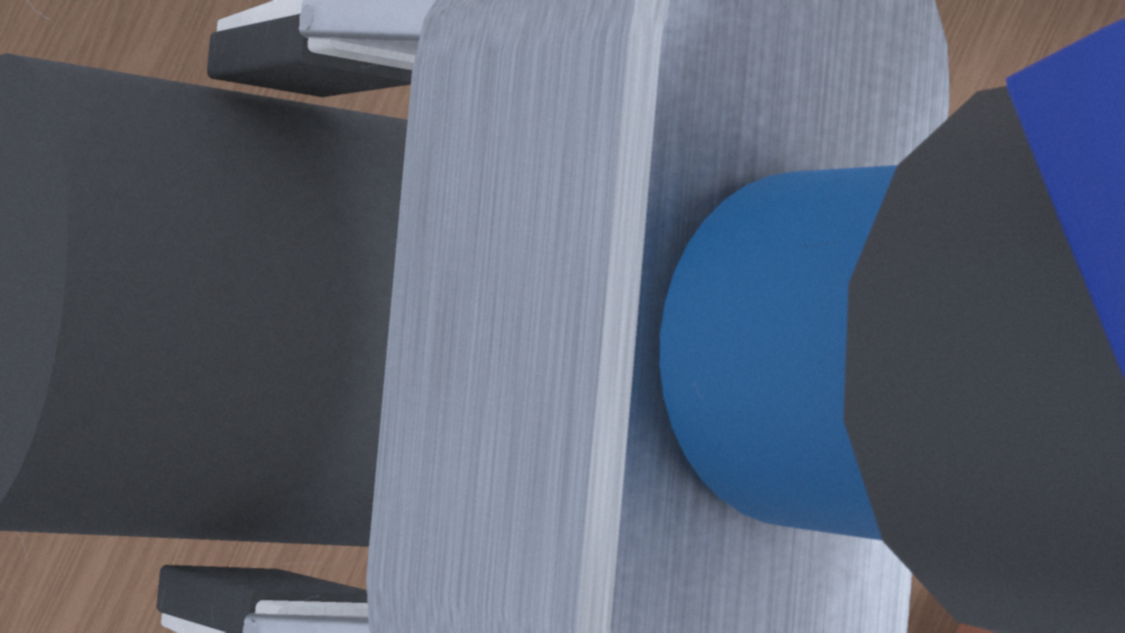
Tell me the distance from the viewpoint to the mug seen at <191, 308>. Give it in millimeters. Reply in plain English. 395 millimetres or so.
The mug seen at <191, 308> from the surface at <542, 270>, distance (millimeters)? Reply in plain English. Best guess: 117 millimetres.
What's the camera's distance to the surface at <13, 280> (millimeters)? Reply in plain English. Somewhere near 403 millimetres.
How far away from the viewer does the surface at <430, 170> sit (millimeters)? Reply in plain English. About 324 millimetres from the camera.
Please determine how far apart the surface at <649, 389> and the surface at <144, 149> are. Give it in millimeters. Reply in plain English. About 148 millimetres.
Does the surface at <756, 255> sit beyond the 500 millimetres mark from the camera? no
